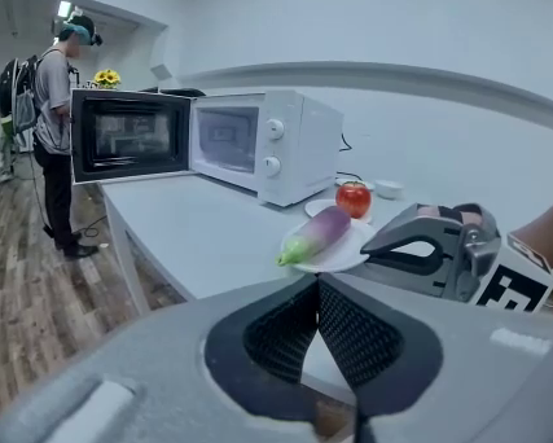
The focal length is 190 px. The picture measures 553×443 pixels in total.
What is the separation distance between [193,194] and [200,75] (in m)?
2.142

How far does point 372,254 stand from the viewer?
218mm

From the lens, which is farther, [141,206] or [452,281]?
[141,206]

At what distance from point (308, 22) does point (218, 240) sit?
168.1 centimetres

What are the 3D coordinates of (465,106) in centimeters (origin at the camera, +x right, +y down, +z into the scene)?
(122.2, -70.8, 75.5)

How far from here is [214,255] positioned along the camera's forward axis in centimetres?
28.5

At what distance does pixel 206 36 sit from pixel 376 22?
70.86 inches

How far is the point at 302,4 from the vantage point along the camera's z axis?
3.135 feet

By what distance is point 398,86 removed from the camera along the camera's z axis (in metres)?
0.957

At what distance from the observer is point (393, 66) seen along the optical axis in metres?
0.860

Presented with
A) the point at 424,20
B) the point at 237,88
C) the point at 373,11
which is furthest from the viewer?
the point at 237,88

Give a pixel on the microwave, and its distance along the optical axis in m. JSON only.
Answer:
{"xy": [272, 147], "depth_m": 0.385}

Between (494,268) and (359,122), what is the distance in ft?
4.605

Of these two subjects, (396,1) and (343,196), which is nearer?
(343,196)

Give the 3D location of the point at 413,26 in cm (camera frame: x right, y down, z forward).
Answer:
(82.5, -122.3, 64.8)

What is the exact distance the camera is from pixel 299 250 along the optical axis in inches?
8.51

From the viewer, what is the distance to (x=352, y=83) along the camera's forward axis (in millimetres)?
1122

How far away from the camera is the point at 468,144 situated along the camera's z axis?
83.8cm
